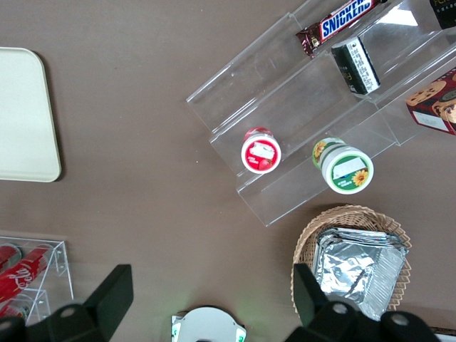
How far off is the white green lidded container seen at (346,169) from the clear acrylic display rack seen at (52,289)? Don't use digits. thirty inches
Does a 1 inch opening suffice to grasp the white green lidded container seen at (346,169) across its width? nope
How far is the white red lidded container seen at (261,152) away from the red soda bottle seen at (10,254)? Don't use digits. twenty-five inches
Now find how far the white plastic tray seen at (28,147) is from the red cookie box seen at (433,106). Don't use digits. twenty-eight inches
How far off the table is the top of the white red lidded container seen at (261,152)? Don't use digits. seven inches
